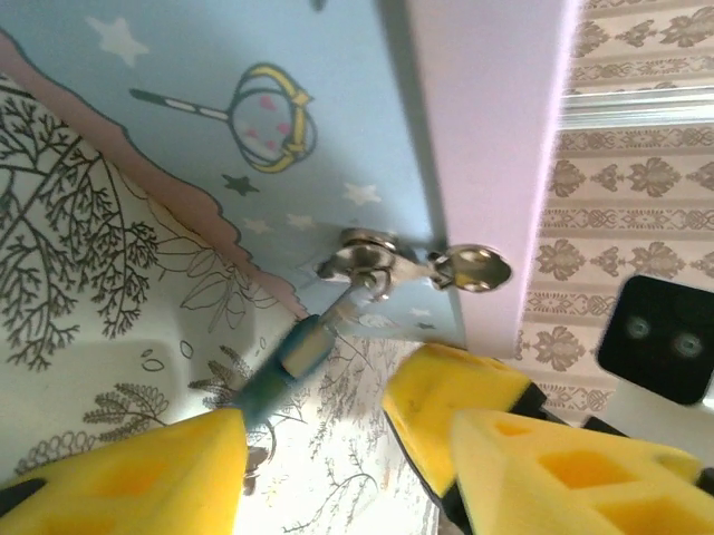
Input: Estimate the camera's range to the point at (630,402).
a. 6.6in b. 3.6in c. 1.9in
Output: a
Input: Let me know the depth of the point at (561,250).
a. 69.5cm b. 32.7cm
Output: a
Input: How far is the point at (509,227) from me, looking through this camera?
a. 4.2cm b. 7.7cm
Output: b
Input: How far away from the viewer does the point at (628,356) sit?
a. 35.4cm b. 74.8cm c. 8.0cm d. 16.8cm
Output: d
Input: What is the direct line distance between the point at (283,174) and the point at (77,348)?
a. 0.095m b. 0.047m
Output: b
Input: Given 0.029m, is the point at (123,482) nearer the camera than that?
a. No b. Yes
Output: a
